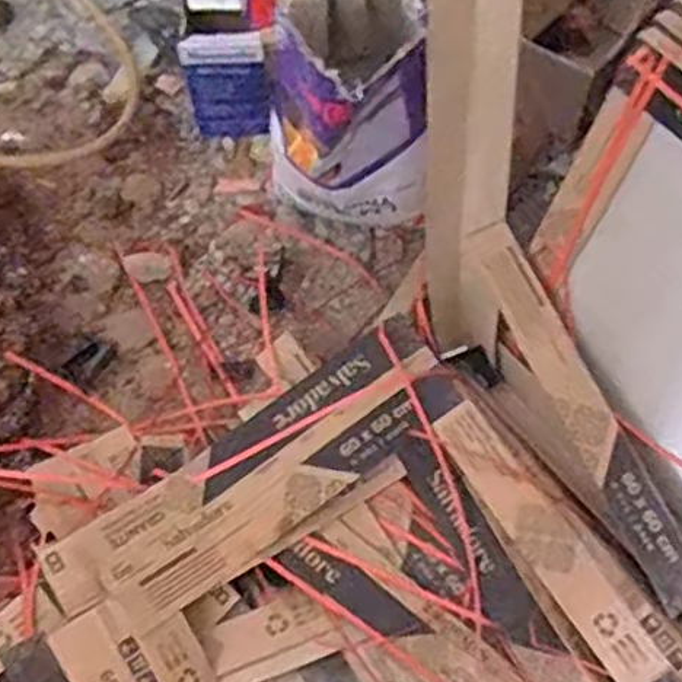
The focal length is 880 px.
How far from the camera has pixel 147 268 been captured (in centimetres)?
160.0

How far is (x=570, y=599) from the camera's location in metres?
1.21

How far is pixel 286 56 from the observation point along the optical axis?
1.26 metres

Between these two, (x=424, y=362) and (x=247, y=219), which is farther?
(x=247, y=219)

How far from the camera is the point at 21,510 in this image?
1.36m

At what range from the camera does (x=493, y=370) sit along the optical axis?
52.12 inches

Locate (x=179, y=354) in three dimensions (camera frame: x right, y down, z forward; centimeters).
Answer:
(-27.3, 2.4, 150.4)

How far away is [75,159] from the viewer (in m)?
1.68

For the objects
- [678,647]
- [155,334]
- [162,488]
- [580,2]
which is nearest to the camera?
[678,647]

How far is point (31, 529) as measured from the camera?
4.471ft

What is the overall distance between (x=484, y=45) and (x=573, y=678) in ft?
2.97

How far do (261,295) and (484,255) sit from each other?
0.43 meters

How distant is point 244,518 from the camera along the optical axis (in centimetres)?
129.1

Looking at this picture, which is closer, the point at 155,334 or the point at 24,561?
the point at 24,561

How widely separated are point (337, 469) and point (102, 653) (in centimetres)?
41.2

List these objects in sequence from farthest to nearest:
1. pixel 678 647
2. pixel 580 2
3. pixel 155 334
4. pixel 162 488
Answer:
pixel 580 2 → pixel 155 334 → pixel 162 488 → pixel 678 647

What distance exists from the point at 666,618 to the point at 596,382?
334mm

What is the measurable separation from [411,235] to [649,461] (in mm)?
568

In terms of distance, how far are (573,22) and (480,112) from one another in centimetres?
48.2

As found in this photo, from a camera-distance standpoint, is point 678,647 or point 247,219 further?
point 247,219

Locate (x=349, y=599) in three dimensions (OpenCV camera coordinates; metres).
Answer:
(0.012, 0.382, 1.284)

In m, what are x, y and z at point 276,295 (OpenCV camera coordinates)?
(-0.113, -0.079, 1.543)

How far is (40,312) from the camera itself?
59.74 inches
